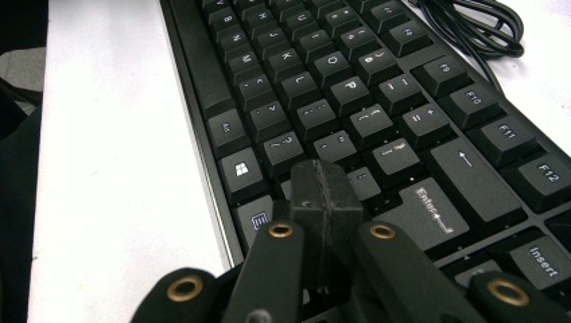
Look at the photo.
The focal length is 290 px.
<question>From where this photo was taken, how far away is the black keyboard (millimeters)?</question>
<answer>The black keyboard lies at roughly 114 mm from the camera.</answer>
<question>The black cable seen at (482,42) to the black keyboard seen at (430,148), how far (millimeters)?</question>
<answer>The black cable seen at (482,42) and the black keyboard seen at (430,148) sit about 82 mm from each other.</answer>
